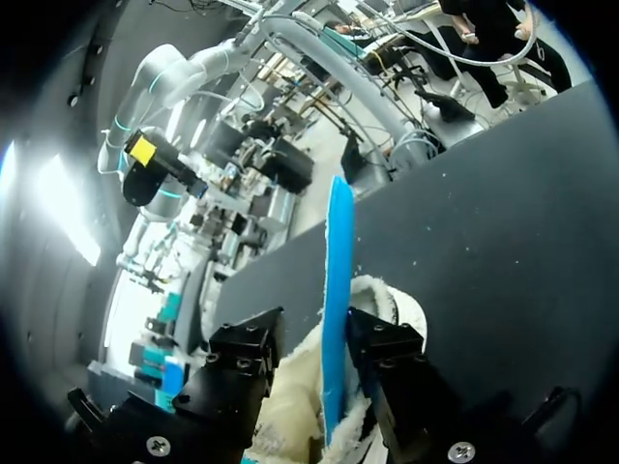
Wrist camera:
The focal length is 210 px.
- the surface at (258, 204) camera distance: 1.96 m
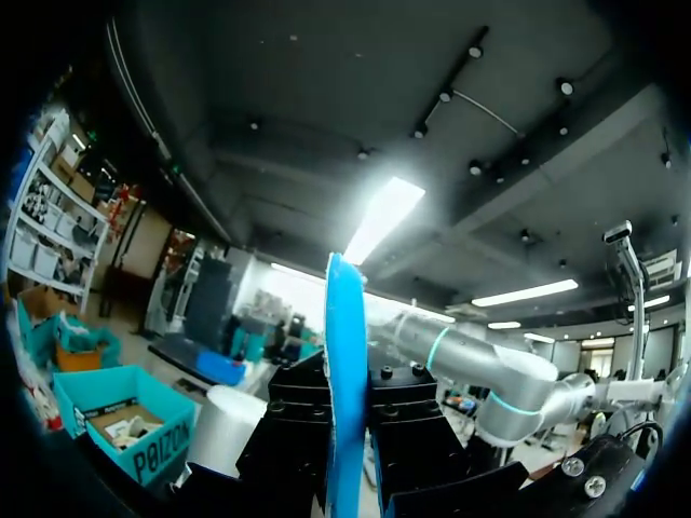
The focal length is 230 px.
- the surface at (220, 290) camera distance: 1.76 m
